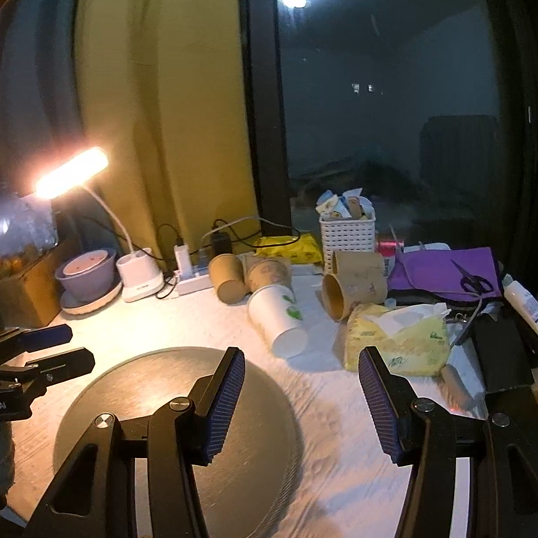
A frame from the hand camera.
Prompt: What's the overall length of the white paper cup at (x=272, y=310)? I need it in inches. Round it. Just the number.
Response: 4

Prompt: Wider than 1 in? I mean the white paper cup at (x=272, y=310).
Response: yes

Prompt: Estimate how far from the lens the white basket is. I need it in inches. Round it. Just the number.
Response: 19

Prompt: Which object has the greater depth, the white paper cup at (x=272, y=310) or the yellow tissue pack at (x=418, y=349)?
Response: white paper cup

